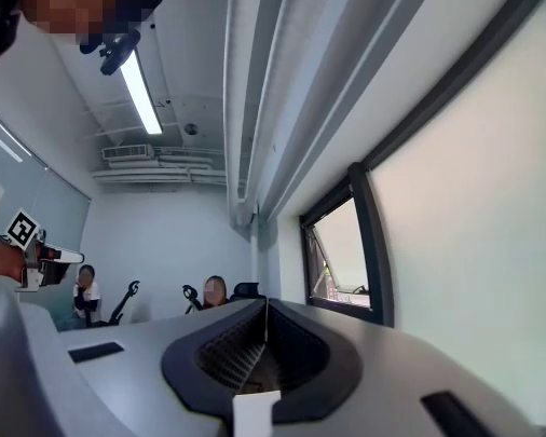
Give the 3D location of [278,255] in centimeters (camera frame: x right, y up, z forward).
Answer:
(6.0, -37.0, 161.5)

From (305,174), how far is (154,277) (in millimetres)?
2579

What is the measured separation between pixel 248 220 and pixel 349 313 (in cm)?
171.4

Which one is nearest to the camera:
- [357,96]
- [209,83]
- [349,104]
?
[357,96]

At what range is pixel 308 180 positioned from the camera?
1112mm

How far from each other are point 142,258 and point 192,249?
33.33 inches

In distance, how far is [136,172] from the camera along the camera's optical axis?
210.8 centimetres

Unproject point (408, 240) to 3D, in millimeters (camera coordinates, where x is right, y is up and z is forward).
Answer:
(650, -100, 653)

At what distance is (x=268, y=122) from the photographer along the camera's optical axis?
874 millimetres

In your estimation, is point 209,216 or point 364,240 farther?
point 209,216

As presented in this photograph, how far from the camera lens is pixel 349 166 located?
0.972m

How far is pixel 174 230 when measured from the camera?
238.0 centimetres

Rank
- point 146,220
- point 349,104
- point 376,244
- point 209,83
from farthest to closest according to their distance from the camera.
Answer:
1. point 146,220
2. point 209,83
3. point 376,244
4. point 349,104

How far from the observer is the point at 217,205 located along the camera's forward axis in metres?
2.659

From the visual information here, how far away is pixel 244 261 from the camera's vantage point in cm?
246.1

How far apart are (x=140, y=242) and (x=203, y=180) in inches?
56.90

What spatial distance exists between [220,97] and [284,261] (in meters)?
2.083

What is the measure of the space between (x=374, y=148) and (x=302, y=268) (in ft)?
4.047

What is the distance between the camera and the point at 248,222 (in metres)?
2.357

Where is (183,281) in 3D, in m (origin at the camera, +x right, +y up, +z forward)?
(-1.340, -0.941, 2.179)

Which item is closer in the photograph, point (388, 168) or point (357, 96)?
point (357, 96)

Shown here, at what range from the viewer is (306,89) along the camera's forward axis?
27.73 inches

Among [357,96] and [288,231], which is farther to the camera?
[288,231]
